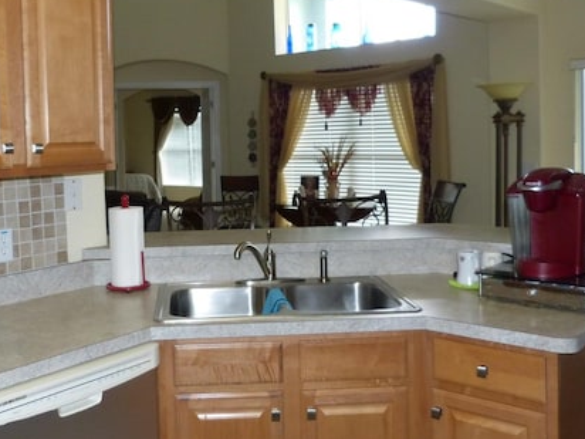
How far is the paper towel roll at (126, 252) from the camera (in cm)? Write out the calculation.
Edge pixels: (126, 207), (127, 288)
Actual size ~ 28.7 cm
Size in pixels = sqrt((127 - 126)**2 + (288 - 207)**2) = 81 px
Focal length ~ 700 px
Distance from the camera = focal length * actual size / size in pixels = 700 * 28.7 / 81 = 248.0 cm
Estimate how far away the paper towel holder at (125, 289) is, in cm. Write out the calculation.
Edge pixels: (106, 287), (150, 285)
Actual size ~ 15.7 cm
Size in pixels = sqrt((150 - 106)**2 + (287 - 285)**2) = 44 px
Distance from the camera = focal length * actual size / size in pixels = 700 * 15.7 / 44 = 249.8 cm
